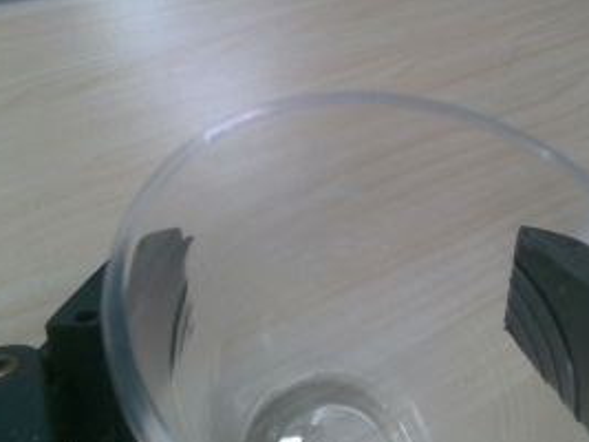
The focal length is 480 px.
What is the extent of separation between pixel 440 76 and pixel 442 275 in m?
0.14

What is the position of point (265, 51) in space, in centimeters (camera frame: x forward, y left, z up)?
(27.3, 1.6, 9.6)

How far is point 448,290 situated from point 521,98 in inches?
5.54

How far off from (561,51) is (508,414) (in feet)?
0.79

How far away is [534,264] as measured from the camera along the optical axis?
0.306ft

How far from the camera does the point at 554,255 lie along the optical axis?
8.8 centimetres

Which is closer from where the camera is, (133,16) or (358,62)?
(358,62)

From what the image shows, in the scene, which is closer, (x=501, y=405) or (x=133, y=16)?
(x=501, y=405)

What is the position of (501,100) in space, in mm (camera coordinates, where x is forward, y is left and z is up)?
(253, -110, 64)

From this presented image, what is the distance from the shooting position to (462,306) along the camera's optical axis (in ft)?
0.55

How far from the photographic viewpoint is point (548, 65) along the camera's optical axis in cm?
28.0

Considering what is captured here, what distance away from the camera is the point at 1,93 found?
0.24 meters

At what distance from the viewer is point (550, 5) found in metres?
0.34

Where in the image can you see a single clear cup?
(407, 328)

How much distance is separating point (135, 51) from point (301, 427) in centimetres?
22.1

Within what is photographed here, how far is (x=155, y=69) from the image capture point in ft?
0.84

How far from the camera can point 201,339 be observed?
12.4 cm
